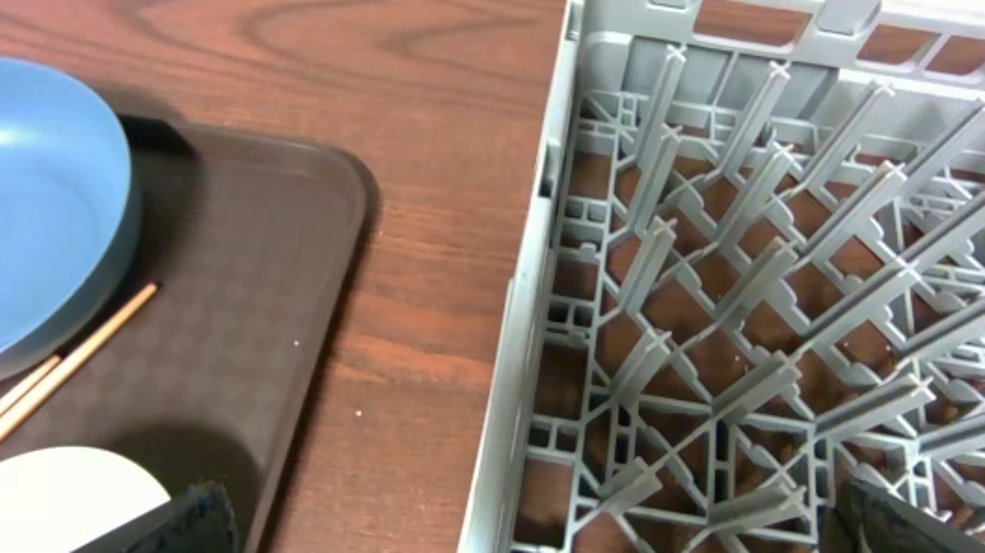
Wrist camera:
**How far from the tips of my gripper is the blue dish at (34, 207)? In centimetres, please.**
About 39.5 centimeters.

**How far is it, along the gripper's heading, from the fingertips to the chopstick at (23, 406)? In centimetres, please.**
About 18.0 centimeters.

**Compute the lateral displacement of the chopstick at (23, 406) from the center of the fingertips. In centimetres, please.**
Left by 25.0 centimeters.

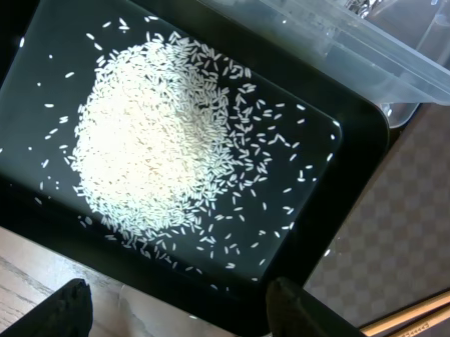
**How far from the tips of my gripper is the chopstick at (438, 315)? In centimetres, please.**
About 31.6 centimeters.

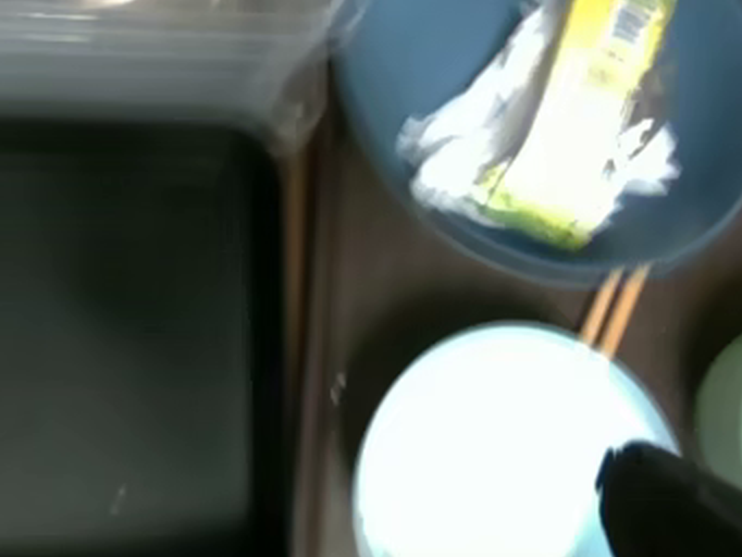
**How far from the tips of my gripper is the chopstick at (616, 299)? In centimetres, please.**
About 28.9 centimeters.

